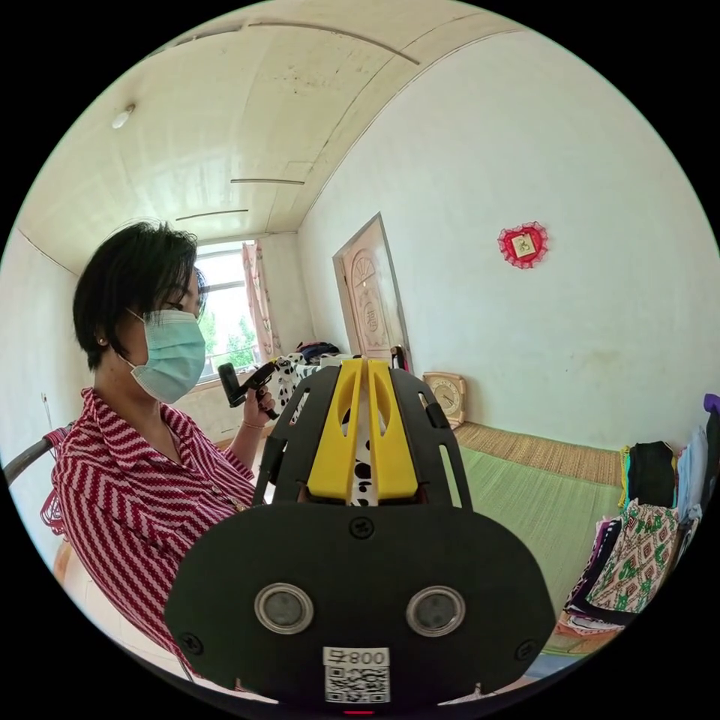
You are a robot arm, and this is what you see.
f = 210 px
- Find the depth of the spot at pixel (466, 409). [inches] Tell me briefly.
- From where the picture was taken, the spot at pixel (466, 409) is about 54.6 inches away.
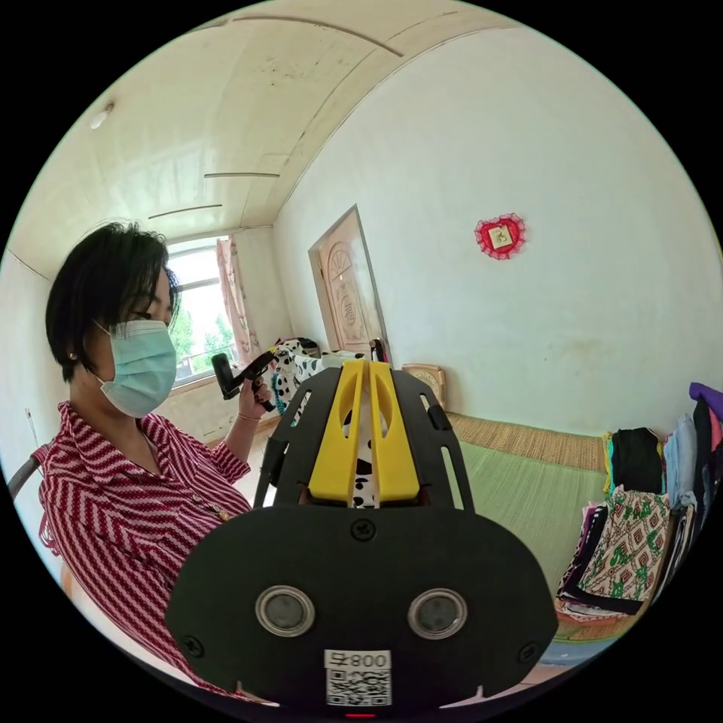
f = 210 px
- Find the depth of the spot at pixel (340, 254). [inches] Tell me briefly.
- From where the picture was taken, the spot at pixel (340, 254) is about 76.7 inches away.
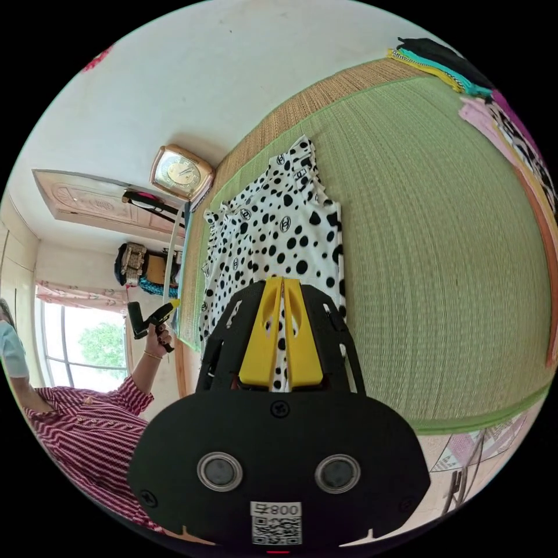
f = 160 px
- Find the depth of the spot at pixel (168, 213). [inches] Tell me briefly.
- From where the picture was taken, the spot at pixel (168, 213) is about 41.7 inches away.
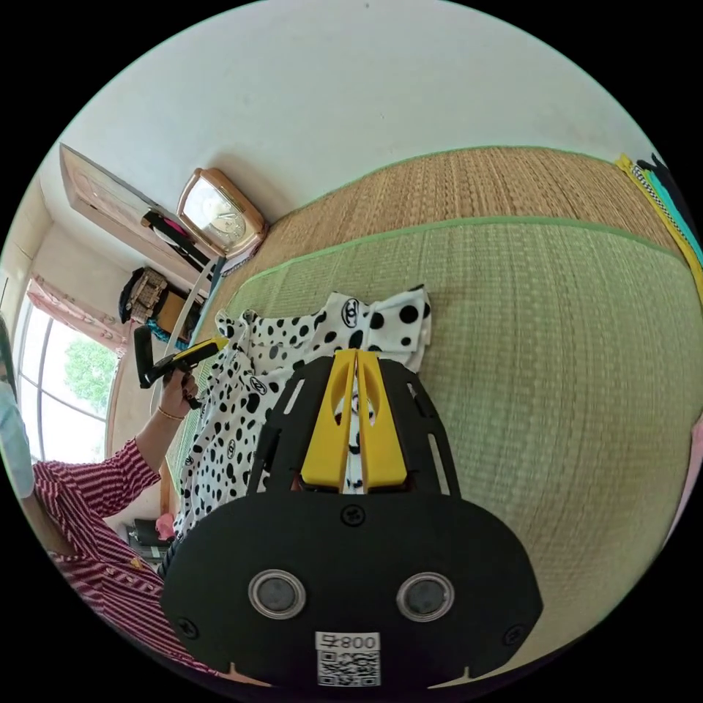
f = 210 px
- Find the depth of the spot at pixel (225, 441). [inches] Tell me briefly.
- From where the picture was taken, the spot at pixel (225, 441) is about 14.0 inches away.
